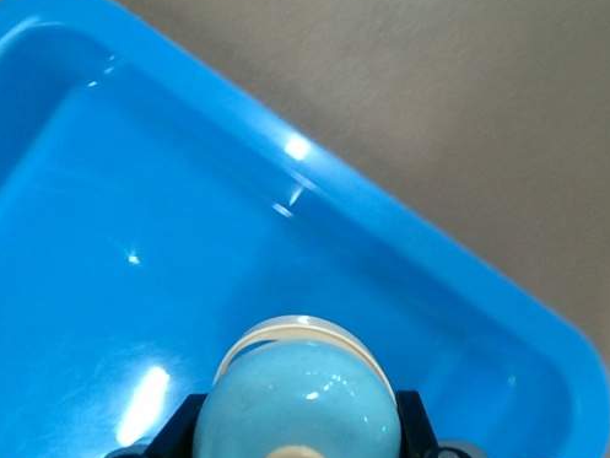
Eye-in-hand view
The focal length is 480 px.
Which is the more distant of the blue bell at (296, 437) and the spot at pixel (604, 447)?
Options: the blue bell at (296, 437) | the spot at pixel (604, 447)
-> the spot at pixel (604, 447)
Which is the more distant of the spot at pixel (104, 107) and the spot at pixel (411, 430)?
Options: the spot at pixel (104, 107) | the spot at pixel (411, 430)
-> the spot at pixel (104, 107)
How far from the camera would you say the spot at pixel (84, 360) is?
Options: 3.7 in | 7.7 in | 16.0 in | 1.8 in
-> 7.7 in
